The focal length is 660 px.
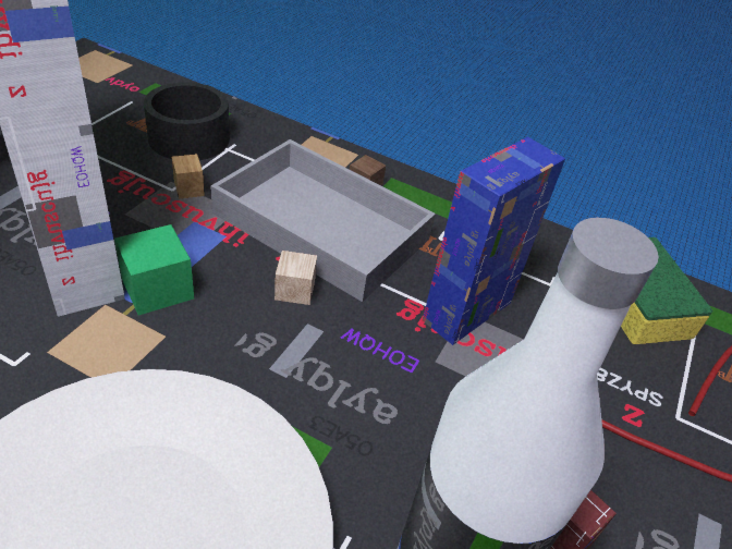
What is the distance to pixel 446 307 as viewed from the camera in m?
0.575

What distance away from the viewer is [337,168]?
2.341ft

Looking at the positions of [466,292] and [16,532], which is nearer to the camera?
[16,532]

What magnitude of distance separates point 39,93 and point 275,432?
0.281 meters

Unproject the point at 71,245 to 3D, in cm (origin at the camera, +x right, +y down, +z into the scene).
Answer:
(-23.2, -2.3, 52.3)

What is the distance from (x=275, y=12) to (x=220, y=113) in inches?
87.39

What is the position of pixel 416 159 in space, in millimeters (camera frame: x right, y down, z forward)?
(159, -360, 2071)

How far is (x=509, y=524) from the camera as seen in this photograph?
29.5 centimetres

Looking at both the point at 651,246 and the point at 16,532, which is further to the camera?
the point at 16,532

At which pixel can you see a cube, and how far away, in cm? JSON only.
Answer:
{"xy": [155, 269], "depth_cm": 55.0}

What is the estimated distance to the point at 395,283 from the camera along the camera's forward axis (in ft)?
2.103

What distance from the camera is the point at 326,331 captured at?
0.586 m

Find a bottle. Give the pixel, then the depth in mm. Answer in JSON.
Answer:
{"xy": [533, 410], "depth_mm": 268}

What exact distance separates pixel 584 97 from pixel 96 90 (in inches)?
82.69

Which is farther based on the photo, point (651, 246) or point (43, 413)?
point (43, 413)

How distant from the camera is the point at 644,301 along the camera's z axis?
604mm

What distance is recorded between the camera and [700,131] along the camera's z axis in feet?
7.969

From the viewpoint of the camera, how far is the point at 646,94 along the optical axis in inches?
102.40

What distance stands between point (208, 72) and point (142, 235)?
1.902 meters
